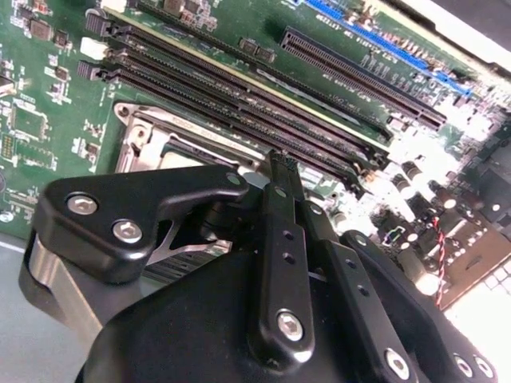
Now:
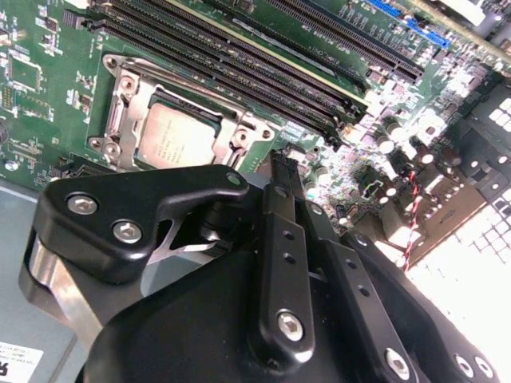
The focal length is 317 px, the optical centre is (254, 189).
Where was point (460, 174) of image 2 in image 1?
[482, 218]
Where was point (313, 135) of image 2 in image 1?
[331, 181]
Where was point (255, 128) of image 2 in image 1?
hidden
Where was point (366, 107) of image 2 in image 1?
[387, 153]
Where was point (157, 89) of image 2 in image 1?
[171, 138]
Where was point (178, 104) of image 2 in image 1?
[192, 152]
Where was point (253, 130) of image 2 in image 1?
hidden
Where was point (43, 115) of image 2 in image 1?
[45, 164]
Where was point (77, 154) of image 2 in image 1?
hidden
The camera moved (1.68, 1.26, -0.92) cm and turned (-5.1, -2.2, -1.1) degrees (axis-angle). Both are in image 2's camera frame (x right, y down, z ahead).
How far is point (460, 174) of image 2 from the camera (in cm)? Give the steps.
Match in image 1: (482, 218)
Lens distortion: small
With the camera's turn undone = (482, 218) rotated by (5.1, 2.2, 1.1) degrees = (499, 195)
Disparity in x = 499 - 460 = 39 px
Pixels from centre = 499 - 254 = 245 px
Depth = (focal length · move right - pixels from centre · move ahead) / disparity = (317 · 1.68 - 245 · (-0.92)) / 39 = (532.56 - (-225.4)) / 39 = 757.96 / 39 = 19.4 cm
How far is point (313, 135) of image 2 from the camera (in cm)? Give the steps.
Match in image 1: (331, 181)
Lens distortion: small
With the camera's turn undone = (331, 181) rotated by (5.1, 2.2, 1.1) degrees = (345, 154)
Disparity in x = 345 - 313 = 32 px
Pixels from centre = 345 - 254 = 91 px
Depth = (focal length · move right - pixels from centre · move ahead) / disparity = (317 · 1.68 - 91 · (-0.92)) / 32 = (532.56 - (-83.72)) / 32 = 616.28 / 32 = 19.3 cm
